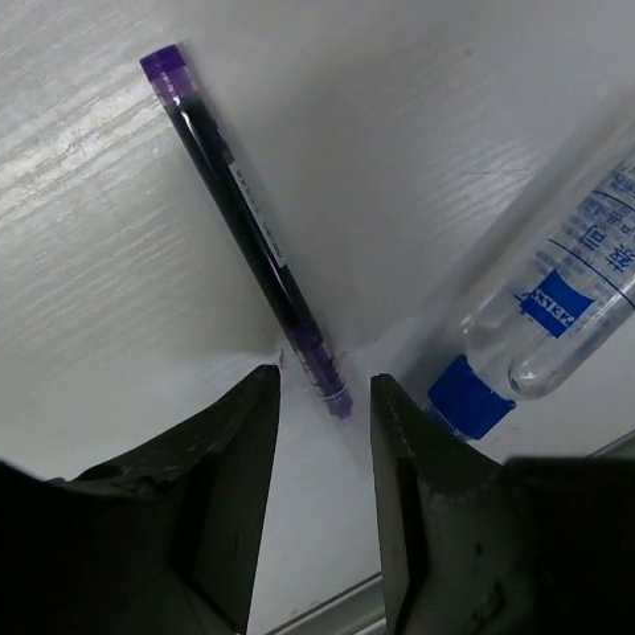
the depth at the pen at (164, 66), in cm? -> 11.9
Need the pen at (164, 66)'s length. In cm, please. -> 11.7
